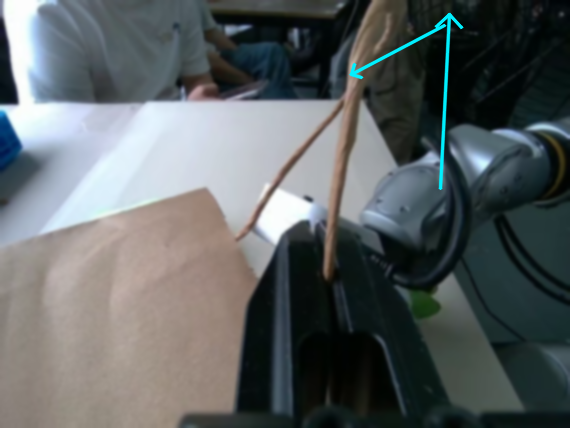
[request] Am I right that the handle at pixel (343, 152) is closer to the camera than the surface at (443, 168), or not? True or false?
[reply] True
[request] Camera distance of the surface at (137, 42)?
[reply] 75.0 cm
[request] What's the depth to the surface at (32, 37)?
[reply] 62.6 cm
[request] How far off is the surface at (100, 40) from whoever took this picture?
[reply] 69.5 cm
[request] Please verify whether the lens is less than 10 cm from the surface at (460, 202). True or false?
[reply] False
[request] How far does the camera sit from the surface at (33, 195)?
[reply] 37.4 cm
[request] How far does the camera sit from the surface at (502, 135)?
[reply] 23.6 cm
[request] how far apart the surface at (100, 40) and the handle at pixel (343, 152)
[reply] 80.8 cm
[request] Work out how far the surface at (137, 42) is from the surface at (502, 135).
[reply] 76.5 cm
